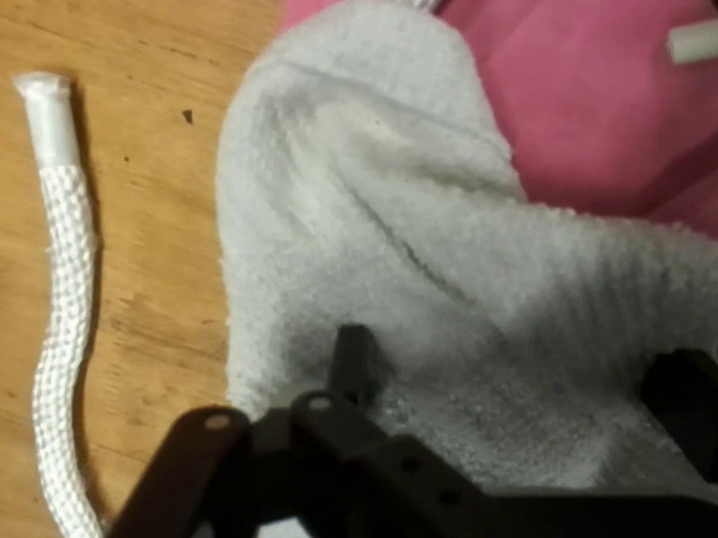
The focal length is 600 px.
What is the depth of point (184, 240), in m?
0.21
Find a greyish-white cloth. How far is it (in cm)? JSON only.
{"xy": [361, 161], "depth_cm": 14.8}
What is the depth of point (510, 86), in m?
0.16
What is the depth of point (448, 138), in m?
0.15
